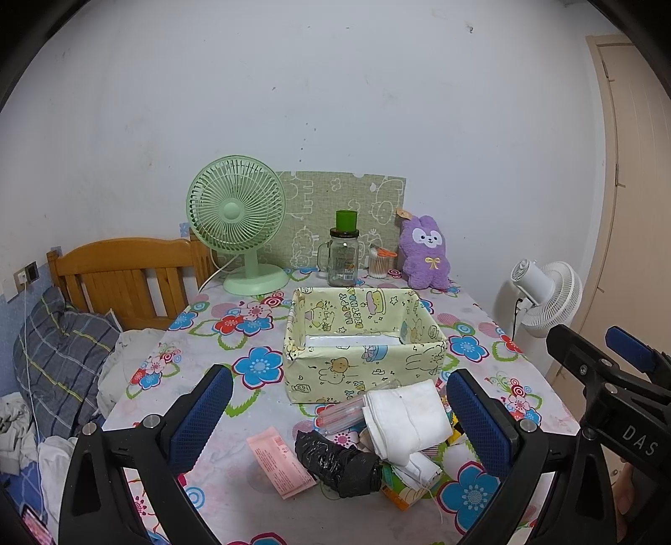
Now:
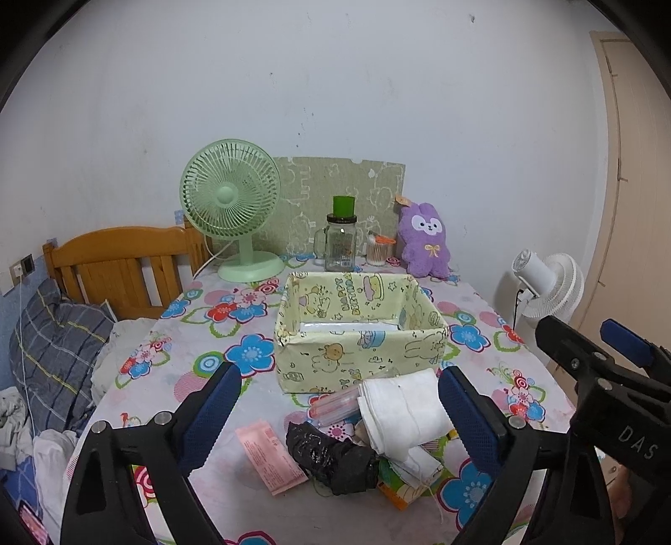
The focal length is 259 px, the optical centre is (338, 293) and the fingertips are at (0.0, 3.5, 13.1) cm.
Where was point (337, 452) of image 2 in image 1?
[343, 459]
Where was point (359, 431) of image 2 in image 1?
[363, 438]
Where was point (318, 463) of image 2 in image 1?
[326, 468]
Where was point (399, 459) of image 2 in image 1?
[401, 464]
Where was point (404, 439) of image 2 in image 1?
[405, 446]
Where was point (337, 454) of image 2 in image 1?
[343, 460]
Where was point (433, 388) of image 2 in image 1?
[433, 398]
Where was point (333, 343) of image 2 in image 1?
[339, 357]
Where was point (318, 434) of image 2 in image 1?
[326, 442]
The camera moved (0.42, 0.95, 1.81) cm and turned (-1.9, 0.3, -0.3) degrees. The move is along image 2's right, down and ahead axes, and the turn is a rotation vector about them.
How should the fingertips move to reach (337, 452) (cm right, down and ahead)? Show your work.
Same point in image 1: (343, 459)
Lens distortion: too large to triangulate
Depth by eye ≈ 20.0 cm
Right of the camera ≈ -0.1 cm
Down from the camera ≈ 14.3 cm
Offset = (right, down, depth) − fingertips = (-0.1, 14.3, 20.0) − (0.0, 3.5, 13.1) = (-0.1, 10.8, 6.9) cm
Would closing now pinch that exact spot? no
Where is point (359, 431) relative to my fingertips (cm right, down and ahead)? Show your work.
Same point in image 1: (363, 438)
Lens distortion: too large to triangulate
Depth by eye ≈ 23.4 cm
Right of the camera ≈ 2.1 cm
Down from the camera ≈ 13.9 cm
Offset = (right, down, depth) − fingertips = (2.1, 13.9, 23.4) − (0.0, 3.5, 13.1) = (2.1, 10.4, 10.3) cm
Would closing now pinch that exact spot? no
